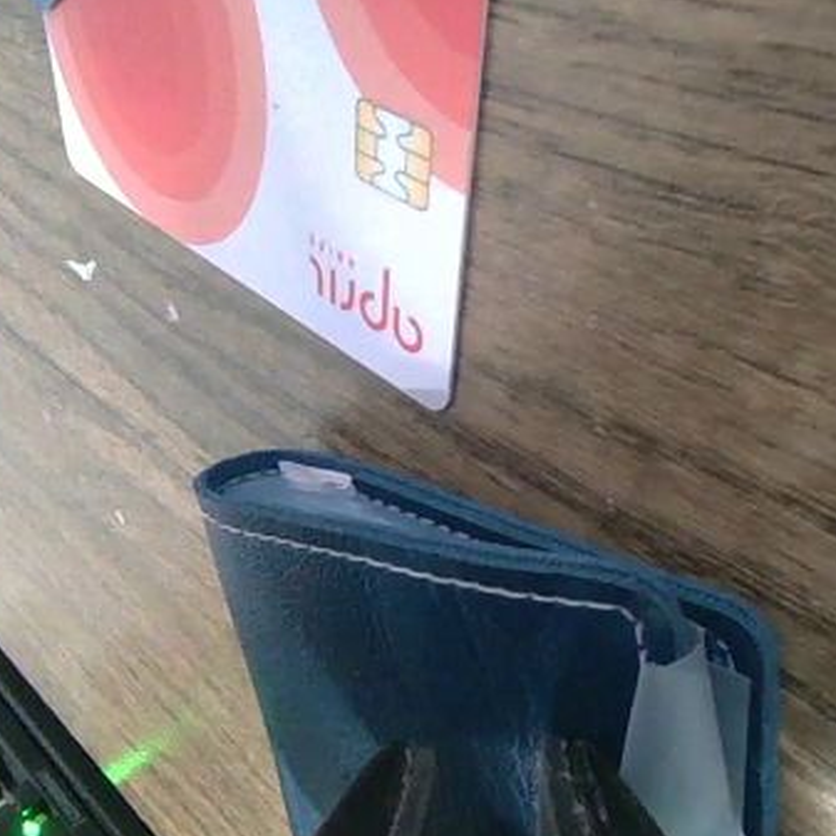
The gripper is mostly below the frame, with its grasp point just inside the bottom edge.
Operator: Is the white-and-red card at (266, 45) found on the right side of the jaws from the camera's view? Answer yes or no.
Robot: no
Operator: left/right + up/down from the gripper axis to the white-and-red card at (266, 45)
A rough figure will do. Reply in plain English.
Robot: The in-plane displacement from the gripper axis to the white-and-red card at (266, 45) amounts to 2 cm left and 7 cm up.
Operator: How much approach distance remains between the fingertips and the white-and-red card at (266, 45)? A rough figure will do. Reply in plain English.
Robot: Measured along the approach axis, the fingertips are short of the white-and-red card at (266, 45) by 4 cm.
